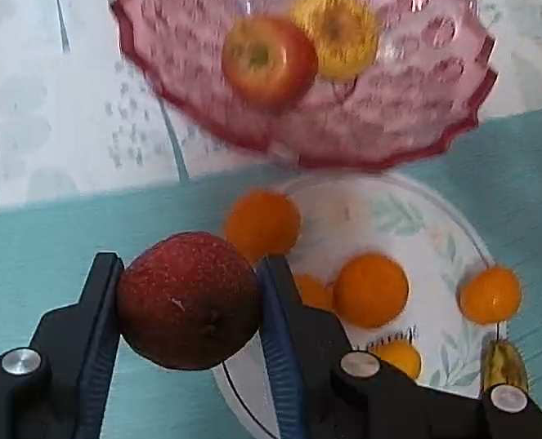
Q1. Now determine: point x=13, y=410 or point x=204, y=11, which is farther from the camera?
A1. point x=204, y=11

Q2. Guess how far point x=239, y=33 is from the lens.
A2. 30.5 centimeters

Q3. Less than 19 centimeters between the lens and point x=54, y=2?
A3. no

